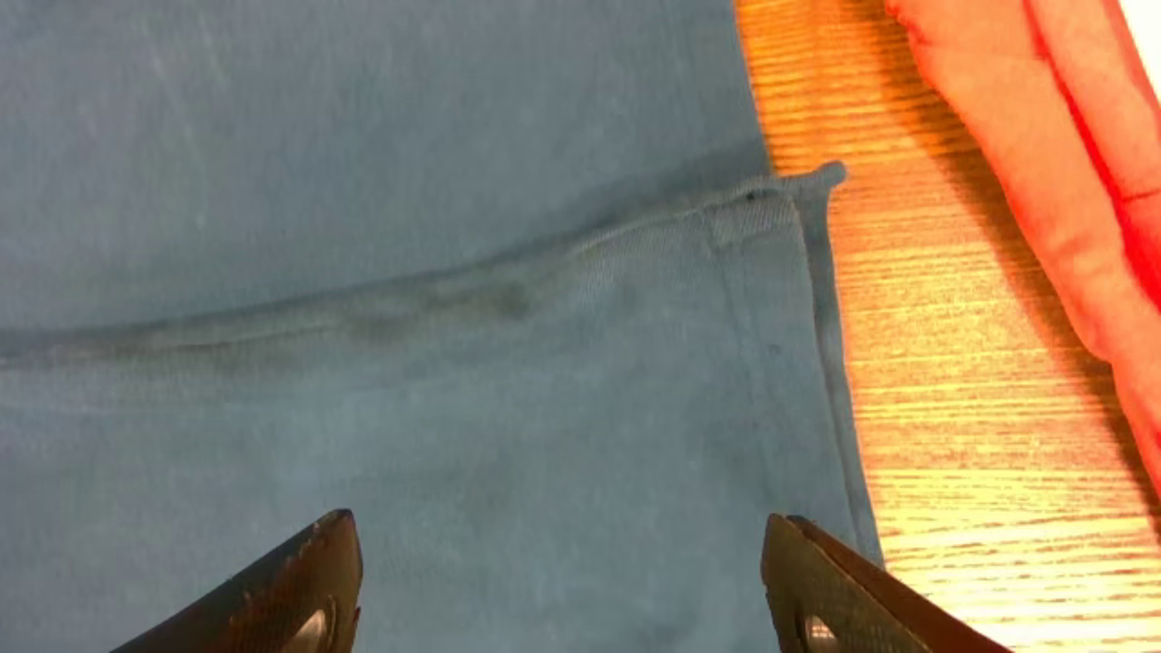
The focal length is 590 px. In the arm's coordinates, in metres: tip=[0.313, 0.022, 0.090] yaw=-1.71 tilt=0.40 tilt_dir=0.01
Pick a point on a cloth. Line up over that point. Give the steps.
Cloth: at (1029, 64)
Going straight down, the gripper lands at: (596, 419)
Error right in the image ≈ 0.120 m
Error up in the image ≈ 0.106 m
Image right, in the arm's axes = (cos(yaw), sin(yaw)) = (cos(-1.71), sin(-1.71)) = (-0.139, -0.990)
Image up, in the arm's axes = (-sin(yaw), cos(yaw)) = (0.990, -0.139)
Move = error right * image right + error up * image up = 0.120 * (-0.139, -0.990) + 0.106 * (0.990, -0.139) = (0.088, -0.134) m
Goal = tip + move = (0.313, 0.022) + (0.088, -0.134) = (0.401, -0.112) m
Distance to move = sqrt(0.088^2 + (-0.134)^2) = 0.160 m
Lined up before the move (within 0.02 m)? 0.160 >= 0.02, so no
